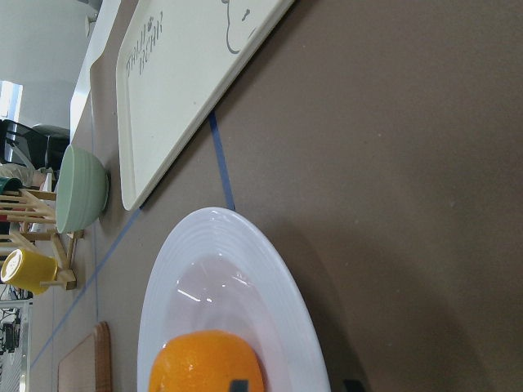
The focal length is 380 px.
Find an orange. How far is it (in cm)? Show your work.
Location: (200, 361)
Edge pixels: (154, 360), (257, 360)
Apparent size = 257 − 154 = 103 px
True size ≈ 5.8 cm
Depth = focal length × true size ÷ apparent size = 380 × 5.8 ÷ 103 = 21.4 cm
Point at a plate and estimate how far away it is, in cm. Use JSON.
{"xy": [221, 277], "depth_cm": 25.0}
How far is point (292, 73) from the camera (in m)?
0.24
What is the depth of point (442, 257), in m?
0.15
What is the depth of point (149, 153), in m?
0.44
